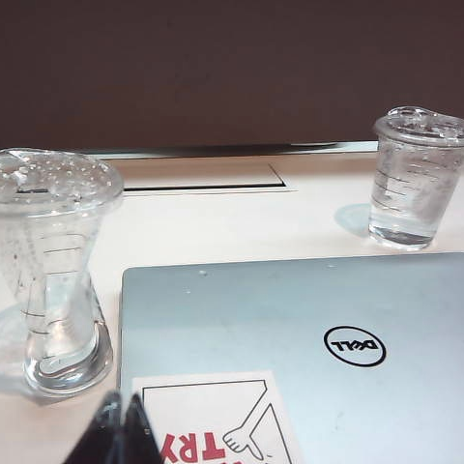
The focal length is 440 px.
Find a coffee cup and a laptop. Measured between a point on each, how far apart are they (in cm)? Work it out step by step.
Coffee cup: at (43, 270), depth ~ 24.2 cm
Laptop: at (305, 339), depth ~ 31.6 cm
Difference in the image plane ~ 17.7 cm
Depth difference = 31.6 - 24.2 = 7.4 cm
Total distance = sqrt(difference in the image plane**2 + depth difference**2) = sqrt(17.7**2 + 7.4**2) = 19.2 cm
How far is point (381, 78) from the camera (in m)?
0.683
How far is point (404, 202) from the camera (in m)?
0.443
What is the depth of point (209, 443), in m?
0.245
